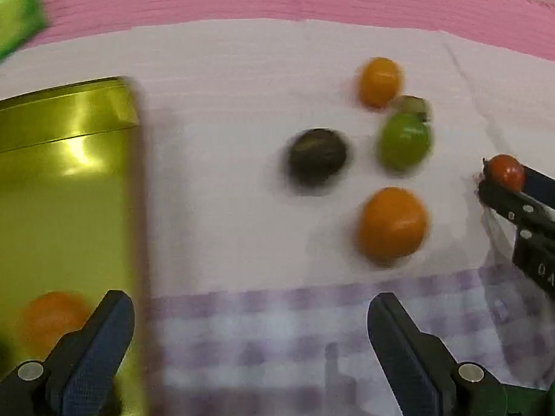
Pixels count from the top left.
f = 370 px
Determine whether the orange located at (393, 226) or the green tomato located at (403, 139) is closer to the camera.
orange
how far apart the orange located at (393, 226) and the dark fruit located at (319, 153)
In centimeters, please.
5.7
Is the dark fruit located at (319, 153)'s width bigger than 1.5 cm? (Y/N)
Y
